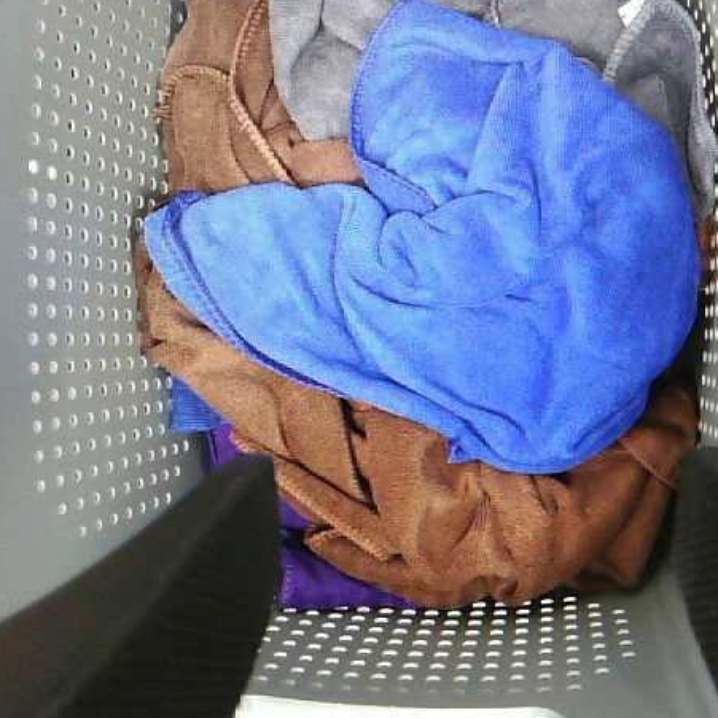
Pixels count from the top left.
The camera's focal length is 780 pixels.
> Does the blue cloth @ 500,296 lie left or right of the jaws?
Right
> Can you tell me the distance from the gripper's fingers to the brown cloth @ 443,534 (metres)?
0.216 m
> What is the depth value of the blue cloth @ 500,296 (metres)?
0.338 m
